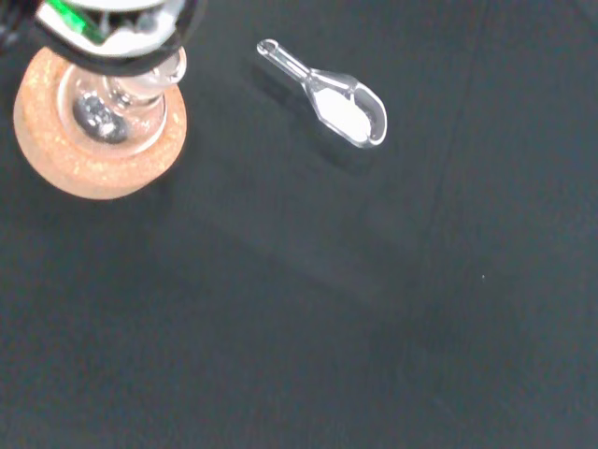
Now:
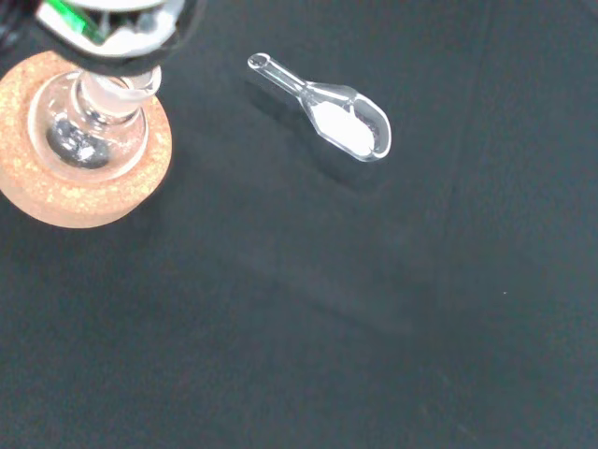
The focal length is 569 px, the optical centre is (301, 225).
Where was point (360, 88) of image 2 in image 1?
[360, 77]
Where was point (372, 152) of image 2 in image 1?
[368, 139]
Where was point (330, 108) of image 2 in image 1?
[332, 95]
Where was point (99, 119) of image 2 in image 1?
[123, 98]
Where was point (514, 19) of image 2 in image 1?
[508, 15]
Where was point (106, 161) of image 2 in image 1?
[128, 138]
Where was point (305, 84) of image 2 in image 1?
[309, 72]
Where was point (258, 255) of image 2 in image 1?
[260, 232]
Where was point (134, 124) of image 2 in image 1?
[156, 106]
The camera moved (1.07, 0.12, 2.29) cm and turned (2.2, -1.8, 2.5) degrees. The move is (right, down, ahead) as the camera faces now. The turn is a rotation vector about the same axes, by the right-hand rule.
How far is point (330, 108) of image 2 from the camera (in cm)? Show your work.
Same point in image 1: (332, 95)
Lens distortion: small
Without the rotation = (332, 95) rotated by (-2.2, 1.8, -2.5) degrees = (344, 116)
Parallax in x = 344 - 330 = 14 px
Pixels from centre = 344 - 301 = 43 px
Depth = (focal length * move right - pixels from centre * move ahead) / parallax = (569 * 1.07 - 43 * 2.29) / 14 = (608.83 - 98.47) / 14 = 510.36 / 14 = 36.5 cm
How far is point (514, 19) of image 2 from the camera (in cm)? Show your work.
Same point in image 1: (508, 15)
Lens distortion: small
Without the rotation = (508, 15) rotated by (-2.2, 1.8, -2.5) degrees = (517, 28)
Parallax in y = 28 - 19 = 9 px, too small to triangulate
Depth ~ 50.9 cm
